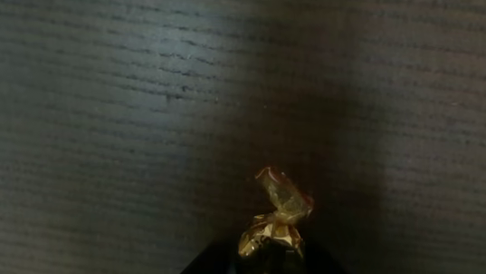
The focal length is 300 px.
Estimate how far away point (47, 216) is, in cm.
9.4
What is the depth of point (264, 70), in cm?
8.1
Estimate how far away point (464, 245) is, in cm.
9.2
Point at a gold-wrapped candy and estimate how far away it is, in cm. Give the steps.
Location: (270, 249)
Opposite edges: (241, 237), (302, 244)
Size in the image = √((302 - 241)² + (244 - 237)²) = 61 px
Physical size ≈ 1.7 cm
Depth = focal length · physical size / size in the image = 300 · 1.7 / 61 = 8.4 cm
